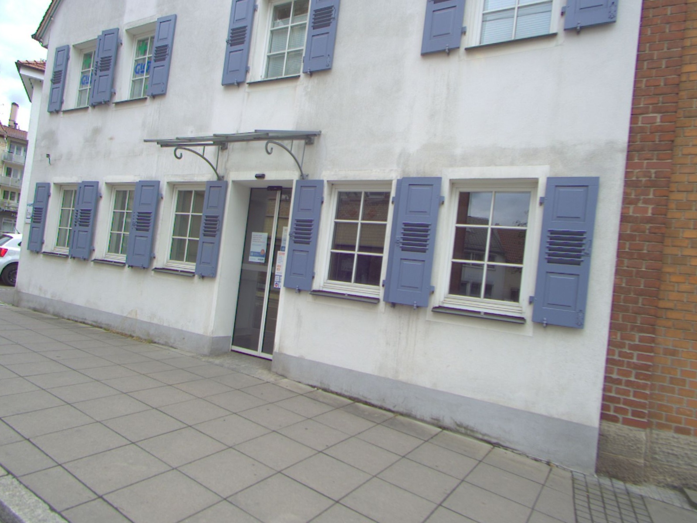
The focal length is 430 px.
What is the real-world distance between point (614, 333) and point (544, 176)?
1.53 meters

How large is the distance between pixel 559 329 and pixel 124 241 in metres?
6.84

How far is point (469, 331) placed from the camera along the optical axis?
442 centimetres

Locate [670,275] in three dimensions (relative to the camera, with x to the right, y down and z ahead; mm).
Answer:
(2867, 125, 3939)

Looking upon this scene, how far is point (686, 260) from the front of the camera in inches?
153

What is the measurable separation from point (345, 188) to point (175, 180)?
295cm

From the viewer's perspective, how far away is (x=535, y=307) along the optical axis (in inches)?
164

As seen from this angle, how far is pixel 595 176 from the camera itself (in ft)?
13.1

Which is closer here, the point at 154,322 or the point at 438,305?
the point at 438,305

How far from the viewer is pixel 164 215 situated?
22.2 feet

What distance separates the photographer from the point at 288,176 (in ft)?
18.6

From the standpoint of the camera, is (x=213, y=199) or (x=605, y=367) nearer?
(x=605, y=367)

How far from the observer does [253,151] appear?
5.97 m

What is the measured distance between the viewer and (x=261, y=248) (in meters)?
6.33

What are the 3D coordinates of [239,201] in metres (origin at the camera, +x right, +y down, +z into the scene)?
(-1.60, -0.85, 6.28)

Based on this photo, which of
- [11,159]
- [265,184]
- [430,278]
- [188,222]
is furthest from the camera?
[11,159]

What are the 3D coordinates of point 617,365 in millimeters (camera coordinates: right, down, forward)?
(2401, 897, 3914)

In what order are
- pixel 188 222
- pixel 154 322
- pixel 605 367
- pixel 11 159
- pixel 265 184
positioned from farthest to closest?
pixel 11 159, pixel 188 222, pixel 154 322, pixel 265 184, pixel 605 367

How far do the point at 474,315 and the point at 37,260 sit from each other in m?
8.43

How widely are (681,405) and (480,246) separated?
4.91m

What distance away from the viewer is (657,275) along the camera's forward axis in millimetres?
3857

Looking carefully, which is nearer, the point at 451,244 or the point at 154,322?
the point at 451,244

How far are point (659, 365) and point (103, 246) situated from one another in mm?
8100
